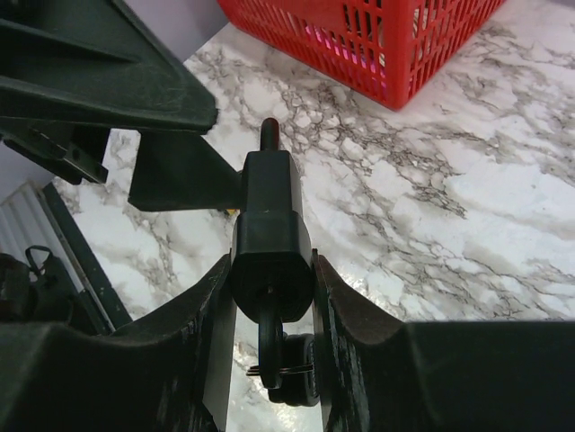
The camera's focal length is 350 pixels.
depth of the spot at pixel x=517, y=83 45 cm.
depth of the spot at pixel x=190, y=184 21 cm.
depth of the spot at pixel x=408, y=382 4 cm.
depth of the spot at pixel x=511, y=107 43 cm.
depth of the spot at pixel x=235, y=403 38 cm.
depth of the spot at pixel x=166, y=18 61 cm.
